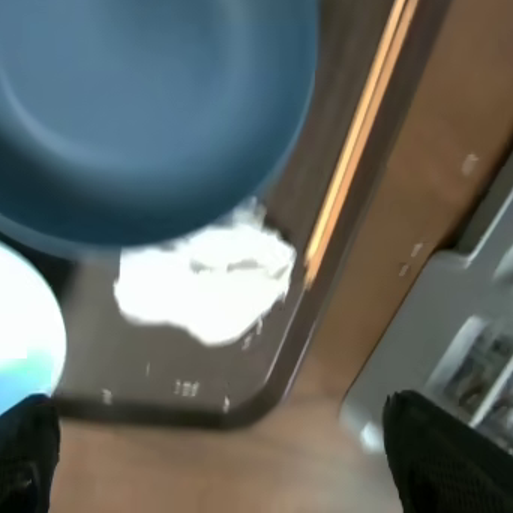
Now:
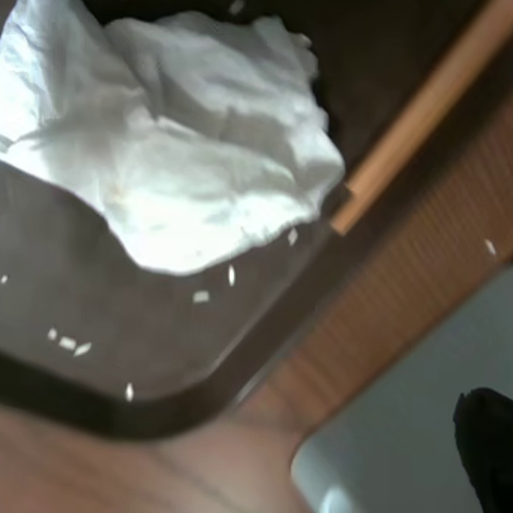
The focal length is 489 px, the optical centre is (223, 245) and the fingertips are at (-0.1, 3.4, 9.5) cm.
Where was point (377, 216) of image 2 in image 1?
[327, 267]
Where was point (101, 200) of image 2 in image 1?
[182, 320]
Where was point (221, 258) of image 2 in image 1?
[248, 326]
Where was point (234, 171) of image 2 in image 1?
[240, 280]
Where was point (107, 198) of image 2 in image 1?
[185, 318]
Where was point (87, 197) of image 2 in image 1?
[176, 320]
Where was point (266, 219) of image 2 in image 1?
[266, 301]
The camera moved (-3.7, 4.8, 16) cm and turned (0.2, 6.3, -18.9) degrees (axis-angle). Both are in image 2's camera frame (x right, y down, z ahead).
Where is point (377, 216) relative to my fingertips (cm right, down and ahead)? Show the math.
In image 1: (327, 267)
Lens distortion: small
Without the rotation = (327, 267) rotated by (-0.2, -6.3, 18.9) degrees = (260, 292)
Parallax in x = 260 - 377 = -117 px
Pixels from centre = 260 - 223 = 37 px
Depth = (focal length · move right - pixels from centre · move ahead) / parallax = (489 · (-3.7) - 37 · 16) / (-117) = (-1809.3 - 592) / (-117) = -2401.3 / (-117) = 20.5 cm
Right of the camera = (x - centre x) · depth / focal length = (377 - 223) · 20.5 / 489 = 6.5 cm
Down from the camera = (y - centre y) · depth / focal length = (216 - 245) · 20.5 / 489 = -1.2 cm
From the fingertips = (right, down, depth) - fingertips = (6.5, -1.2, 20.5) - (-0.1, 3.4, 9.5) = (6.6, -4.6, 11.0) cm
Is that point where the fingertips would close? no
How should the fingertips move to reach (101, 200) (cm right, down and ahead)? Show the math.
In image 1: (182, 320)
Lens distortion: small
Without the rotation = (182, 320) rotated by (-0.2, -6.3, 18.9) degrees = (105, 297)
Parallax in y = 297 - 200 = 97 px
Pixels from centre = 297 - 245 = 52 px
Depth = (focal length · move down - pixels from centre · move ahead) / parallax = (489 · 4.8 - 52 · 16) / 97 = (2347.2 - 832) / 97 = 1515.2 / 97 = 15.6 cm
Right of the camera = (x - centre x) · depth / focal length = (101 - 223) · 15.6 / 489 = -3.9 cm
Down from the camera = (y - centre y) · depth / focal length = (200 - 245) · 15.6 / 489 = -1.4 cm
From the fingertips = (right, down, depth) - fingertips = (-3.9, -1.4, 15.6) - (-0.1, 3.4, 9.5) = (-3.8, -4.8, 6.1) cm
Is that point where the fingertips would close? no
